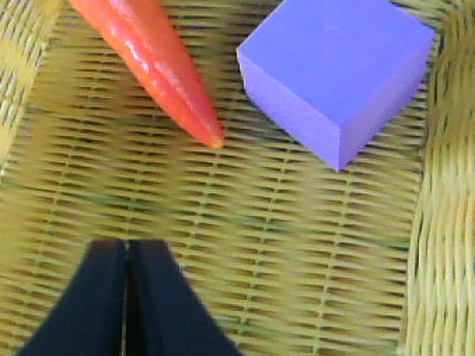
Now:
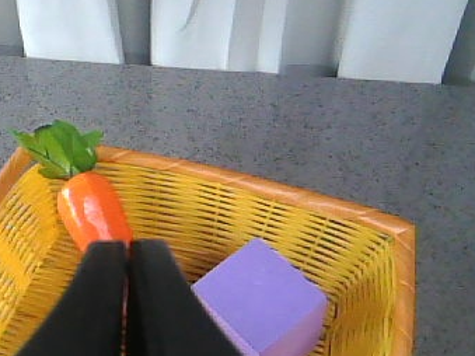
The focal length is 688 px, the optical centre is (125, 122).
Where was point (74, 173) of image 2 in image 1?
out of view
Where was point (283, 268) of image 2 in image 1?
[365, 0]
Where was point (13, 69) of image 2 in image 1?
out of view
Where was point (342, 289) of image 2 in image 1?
[450, 10]
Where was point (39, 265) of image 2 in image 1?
[45, 48]
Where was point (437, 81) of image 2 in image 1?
out of view
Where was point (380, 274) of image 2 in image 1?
out of view
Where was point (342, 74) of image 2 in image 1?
out of view
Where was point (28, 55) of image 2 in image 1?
out of view
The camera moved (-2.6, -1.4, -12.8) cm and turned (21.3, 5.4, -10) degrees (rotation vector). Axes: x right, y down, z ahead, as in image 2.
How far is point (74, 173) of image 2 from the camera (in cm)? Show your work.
In image 1: out of view, so can't triangulate
Depth by eye ≈ 49.8 cm
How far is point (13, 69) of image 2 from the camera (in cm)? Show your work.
In image 1: out of view, so can't triangulate
Depth by eye ≈ 70.0 cm
